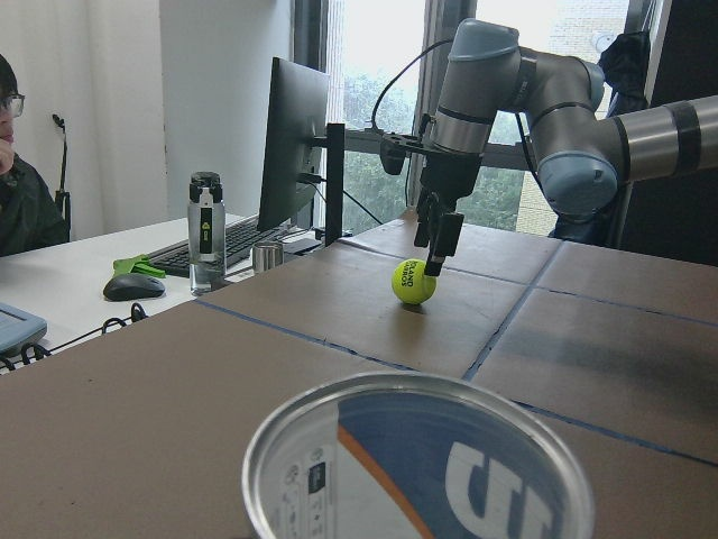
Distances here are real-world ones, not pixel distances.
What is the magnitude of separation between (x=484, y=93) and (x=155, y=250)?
38.21 inches

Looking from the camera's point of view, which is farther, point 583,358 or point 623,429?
point 583,358

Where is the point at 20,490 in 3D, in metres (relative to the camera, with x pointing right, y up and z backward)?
(-0.249, -0.160, -0.382)

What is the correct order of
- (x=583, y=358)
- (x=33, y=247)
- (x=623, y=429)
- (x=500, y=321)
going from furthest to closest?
1. (x=33, y=247)
2. (x=500, y=321)
3. (x=583, y=358)
4. (x=623, y=429)

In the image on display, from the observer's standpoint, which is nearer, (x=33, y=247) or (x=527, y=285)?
(x=527, y=285)

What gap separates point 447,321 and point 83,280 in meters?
0.793

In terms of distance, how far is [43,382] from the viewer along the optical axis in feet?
1.717

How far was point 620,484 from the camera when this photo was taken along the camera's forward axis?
434mm

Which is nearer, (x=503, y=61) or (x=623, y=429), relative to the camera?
(x=623, y=429)

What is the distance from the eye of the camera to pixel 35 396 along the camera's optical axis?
0.499m

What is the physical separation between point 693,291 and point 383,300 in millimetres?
598

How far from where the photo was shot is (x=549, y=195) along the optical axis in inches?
23.20

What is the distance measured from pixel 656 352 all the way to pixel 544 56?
411 mm

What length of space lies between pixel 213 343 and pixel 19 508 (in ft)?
0.940

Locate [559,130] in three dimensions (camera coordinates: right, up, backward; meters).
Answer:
(0.229, 0.162, -0.597)

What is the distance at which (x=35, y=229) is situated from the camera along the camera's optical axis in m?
1.260

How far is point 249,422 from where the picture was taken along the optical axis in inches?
18.97

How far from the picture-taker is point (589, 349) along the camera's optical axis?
27.15 inches

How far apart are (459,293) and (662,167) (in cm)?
36.4

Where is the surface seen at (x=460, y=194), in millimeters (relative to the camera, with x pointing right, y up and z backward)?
(133, 102, -688)

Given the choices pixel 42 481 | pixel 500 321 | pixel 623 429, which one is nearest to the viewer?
pixel 42 481

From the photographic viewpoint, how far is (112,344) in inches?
24.09

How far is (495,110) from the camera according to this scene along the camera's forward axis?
63.6 cm
